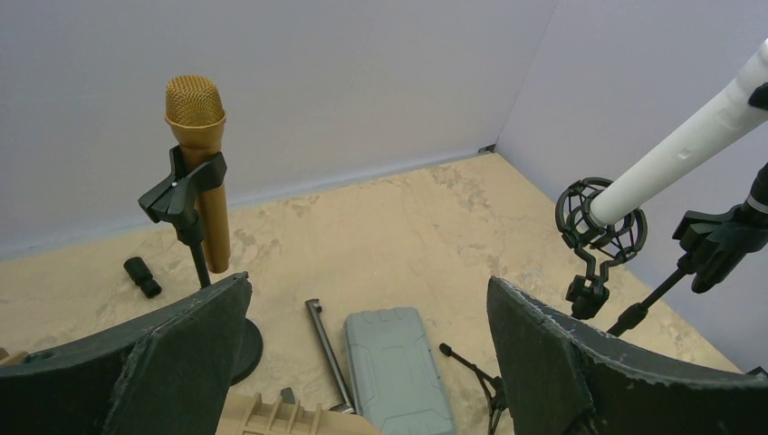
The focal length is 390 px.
Scanning the image like a line of English text, which would you come to first, the white microphone at x=734, y=112 or the gold microphone at x=196, y=117?
the gold microphone
Which way in the image would the white microphone at x=734, y=112 need to slide to cover the gold microphone at x=196, y=117, right or left?
left
